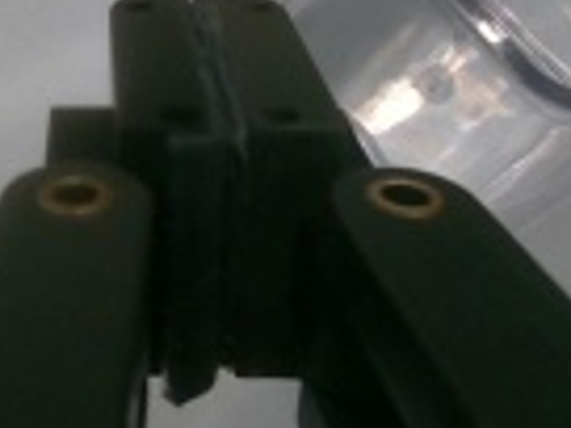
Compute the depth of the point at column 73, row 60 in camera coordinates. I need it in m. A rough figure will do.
approx. 0.17 m
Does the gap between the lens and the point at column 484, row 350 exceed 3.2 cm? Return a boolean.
true
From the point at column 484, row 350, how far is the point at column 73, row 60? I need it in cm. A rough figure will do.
approx. 13 cm
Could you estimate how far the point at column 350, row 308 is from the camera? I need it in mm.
approx. 80 mm
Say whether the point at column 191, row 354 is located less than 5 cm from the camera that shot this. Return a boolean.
false
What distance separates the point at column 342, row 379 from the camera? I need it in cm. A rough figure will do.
approx. 9 cm
